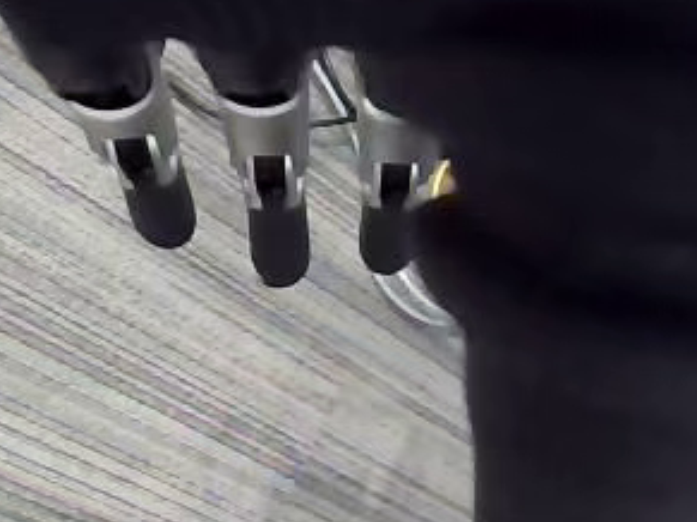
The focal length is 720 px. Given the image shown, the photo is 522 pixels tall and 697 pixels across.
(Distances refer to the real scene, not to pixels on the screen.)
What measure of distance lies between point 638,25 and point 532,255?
0.064 feet

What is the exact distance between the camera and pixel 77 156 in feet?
1.854

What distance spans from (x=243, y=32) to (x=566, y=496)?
5.9cm

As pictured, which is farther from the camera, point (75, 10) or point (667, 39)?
point (75, 10)

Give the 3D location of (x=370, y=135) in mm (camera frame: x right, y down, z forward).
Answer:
(4, -26, 159)

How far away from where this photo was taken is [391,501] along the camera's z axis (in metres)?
0.630

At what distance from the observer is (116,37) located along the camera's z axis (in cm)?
9.1

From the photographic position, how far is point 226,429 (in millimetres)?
575

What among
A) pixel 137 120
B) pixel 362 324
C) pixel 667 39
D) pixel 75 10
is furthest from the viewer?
pixel 362 324

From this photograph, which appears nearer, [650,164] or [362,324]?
[650,164]

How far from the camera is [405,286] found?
2.219 ft

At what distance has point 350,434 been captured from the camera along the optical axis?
0.624m

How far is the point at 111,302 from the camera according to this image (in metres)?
0.555

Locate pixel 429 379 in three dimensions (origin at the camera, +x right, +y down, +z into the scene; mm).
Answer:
(75, 112, 670)

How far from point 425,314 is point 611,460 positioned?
0.624 meters

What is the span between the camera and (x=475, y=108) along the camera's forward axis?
0.216 ft

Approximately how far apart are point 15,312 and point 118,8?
19.50 inches

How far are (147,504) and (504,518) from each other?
52.2cm

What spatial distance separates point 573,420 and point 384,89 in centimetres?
3.9

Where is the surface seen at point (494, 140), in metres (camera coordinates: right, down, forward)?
(0.013, -0.010, 0.065)

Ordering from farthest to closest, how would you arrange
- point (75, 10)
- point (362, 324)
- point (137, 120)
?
point (362, 324) → point (137, 120) → point (75, 10)

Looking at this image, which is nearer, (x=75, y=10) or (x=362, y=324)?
(x=75, y=10)

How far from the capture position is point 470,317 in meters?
0.073
